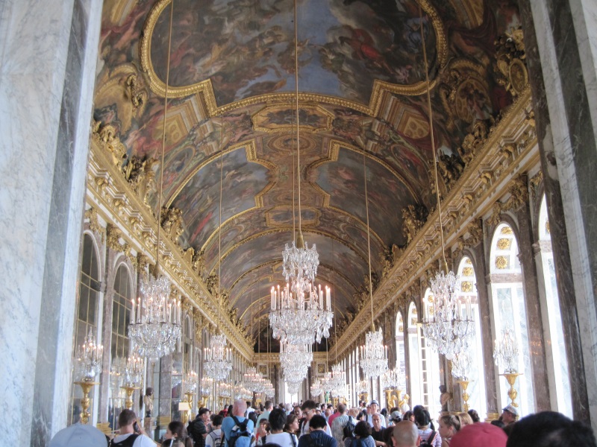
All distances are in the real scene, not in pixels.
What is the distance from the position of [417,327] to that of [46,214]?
64.5 ft

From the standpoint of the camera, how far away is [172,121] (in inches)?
622

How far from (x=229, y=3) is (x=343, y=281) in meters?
28.4

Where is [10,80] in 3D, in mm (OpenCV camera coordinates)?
(-2258, -1128, 4660)

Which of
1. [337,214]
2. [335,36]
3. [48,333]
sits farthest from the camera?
[337,214]

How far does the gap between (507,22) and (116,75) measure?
24.9ft

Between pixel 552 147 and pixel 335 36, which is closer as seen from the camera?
pixel 552 147

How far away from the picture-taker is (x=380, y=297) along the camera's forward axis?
28.6m

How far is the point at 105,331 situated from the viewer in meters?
13.0

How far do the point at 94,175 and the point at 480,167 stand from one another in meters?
8.06

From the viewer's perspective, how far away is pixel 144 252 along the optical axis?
16688mm

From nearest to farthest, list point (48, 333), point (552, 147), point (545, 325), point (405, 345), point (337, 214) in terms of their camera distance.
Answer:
1. point (48, 333)
2. point (552, 147)
3. point (545, 325)
4. point (405, 345)
5. point (337, 214)

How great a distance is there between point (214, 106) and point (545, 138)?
1240cm

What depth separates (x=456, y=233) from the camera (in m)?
15.8

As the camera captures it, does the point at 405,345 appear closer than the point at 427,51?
No

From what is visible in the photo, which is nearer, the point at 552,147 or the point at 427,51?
the point at 552,147

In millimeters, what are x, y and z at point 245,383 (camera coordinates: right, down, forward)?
(-3063, 9320, 34562)

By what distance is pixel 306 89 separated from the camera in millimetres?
17297

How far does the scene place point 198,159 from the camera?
1894 cm

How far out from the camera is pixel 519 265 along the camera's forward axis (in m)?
13.1

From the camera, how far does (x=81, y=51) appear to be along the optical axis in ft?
17.2

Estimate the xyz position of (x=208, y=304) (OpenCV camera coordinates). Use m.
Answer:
(-4.39, 3.95, 28.95)

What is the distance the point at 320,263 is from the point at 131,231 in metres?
24.0
